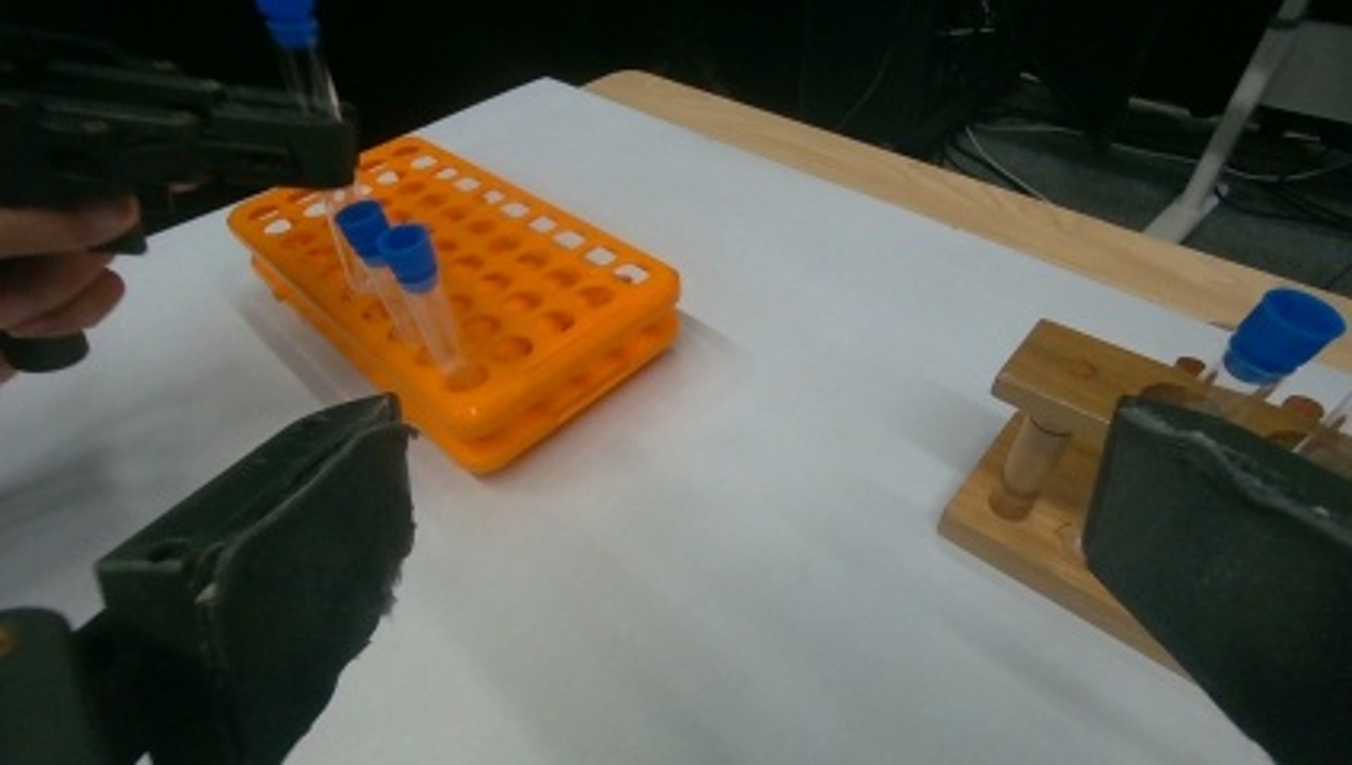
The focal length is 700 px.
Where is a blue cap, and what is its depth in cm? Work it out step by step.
Pixel: (1293, 323)
Edges: (1253, 313), (1303, 362)
Span in the image = √((1303 - 1253)² + (362 - 313)²) = 70 px
Actual span ≈ 1.5 cm
Distance = focal length × actual span / span in the image = 700 × 1.5 / 70 = 15.0 cm
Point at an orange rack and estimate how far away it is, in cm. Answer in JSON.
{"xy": [559, 294], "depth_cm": 30.8}
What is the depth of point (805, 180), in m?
0.463
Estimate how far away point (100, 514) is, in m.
0.297
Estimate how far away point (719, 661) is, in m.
0.235
